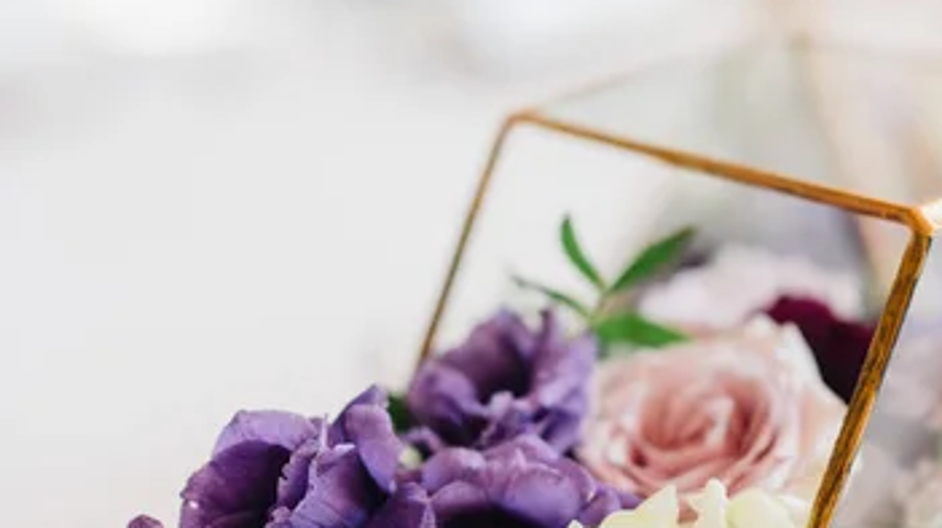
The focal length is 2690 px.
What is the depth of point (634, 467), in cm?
57.9
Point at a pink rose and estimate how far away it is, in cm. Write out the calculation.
Pixel: (715, 416)
Endpoints: (586, 427), (841, 403)
Apparent span = √((841 − 586)² + (427 − 403)²) = 256 px
Actual span ≈ 5.6 cm
Distance from the camera = focal length × actual span / apparent span = 2690 × 5.6 / 256 = 58.8 cm
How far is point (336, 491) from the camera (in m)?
0.52
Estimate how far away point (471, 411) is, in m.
0.59
